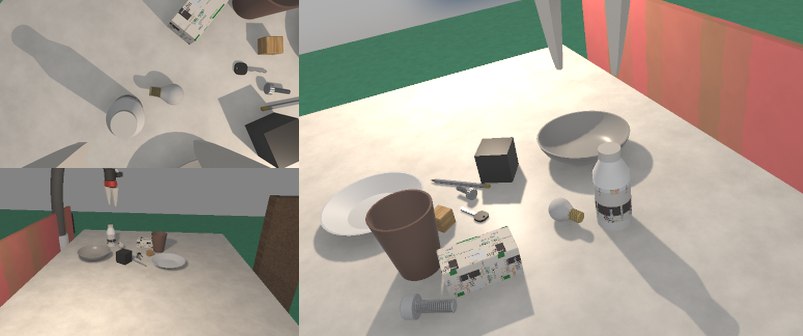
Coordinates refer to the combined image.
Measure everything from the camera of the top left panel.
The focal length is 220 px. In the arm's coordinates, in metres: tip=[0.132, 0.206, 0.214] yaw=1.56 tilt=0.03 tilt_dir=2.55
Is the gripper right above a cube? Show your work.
Cube: at (270, 45)
Where the gripper would land: (138, 112)
Offset right in the picture ≈ 0.212 m
Offset up in the picture ≈ 0.090 m
Picture right, in the arm's axes = (cos(yaw), sin(yaw)) = (cos(1.56), sin(1.56)) = (0.011, 1.000)
Picture up, in the arm's axes = (-sin(yaw), cos(yaw)) = (-1.000, 0.011)
Move = offset right * picture right + offset up * picture up = 0.212 * (0.011, 1.000) + 0.090 * (-1.000, 0.011) = (-0.088, 0.213) m
Goal = tip + move = (0.132, 0.206) + (-0.088, 0.213) = (0.044, 0.419) m
Length of the move = sqrt((-0.088)^2 + 0.213^2) = 0.230 m
Lined up (within 0.02 m)? 0.230 >= 0.02, so no
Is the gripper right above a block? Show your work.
Block: at (279, 139)
Where the gripper would land: (138, 112)
Offset right in the picture ≈ 0.201 m
Offset up in the picture ≈ -0.049 m
Picture right, in the arm's axes = (cos(yaw), sin(yaw)) = (cos(1.56), sin(1.56)) = (0.011, 1.000)
Picture up, in the arm's axes = (-sin(yaw), cos(yaw)) = (-1.000, 0.011)
Move = offset right * picture right + offset up * picture up = 0.201 * (0.011, 1.000) + (-0.049) * (-1.000, 0.011) = (0.051, 0.200) m
Goal = tip + move = (0.132, 0.206) + (0.051, 0.200) = (0.183, 0.406) m
Length of the move = sqrt(0.051^2 + 0.200^2) = 0.206 m
Lined up (within 0.02 m)? 0.206 >= 0.02, so no
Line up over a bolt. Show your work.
Bolt: at (271, 89)
Where the gripper would land: (138, 112)
Offset right in the picture ≈ 0.216 m
Offset up in the picture ≈ 0.021 m
Picture right, in the arm's axes = (cos(yaw), sin(yaw)) = (cos(1.56), sin(1.56)) = (0.011, 1.000)
Picture up, in the arm's axes = (-sin(yaw), cos(yaw)) = (-1.000, 0.011)
Move = offset right * picture right + offset up * picture up = 0.216 * (0.011, 1.000) + 0.021 * (-1.000, 0.011) = (-0.019, 0.216) m
Goal = tip + move = (0.132, 0.206) + (-0.019, 0.216) = (0.113, 0.422) m
Length of the move = sqrt((-0.019)^2 + 0.216^2) = 0.217 m
Lined up to begin with (within 0.02 m)? 0.217 >= 0.02, so no
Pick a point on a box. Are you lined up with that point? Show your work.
Box: at (201, 9)
Where the gripper would land: (138, 112)
Offset right in the picture ≈ 0.097 m
Offset up in the picture ≈ 0.145 m
Picture right, in the arm's axes = (cos(yaw), sin(yaw)) = (cos(1.56), sin(1.56)) = (0.011, 1.000)
Picture up, in the arm's axes = (-sin(yaw), cos(yaw)) = (-1.000, 0.011)
Move = offset right * picture right + offset up * picture up = 0.097 * (0.011, 1.000) + 0.145 * (-1.000, 0.011) = (-0.144, 0.099) m
Goal = tip + move = (0.132, 0.206) + (-0.144, 0.099) = (-0.012, 0.305) m
Length of the move = sqrt((-0.144)^2 + 0.099^2) = 0.175 m
Lined up (within 0.02 m)? 0.175 >= 0.02, so no
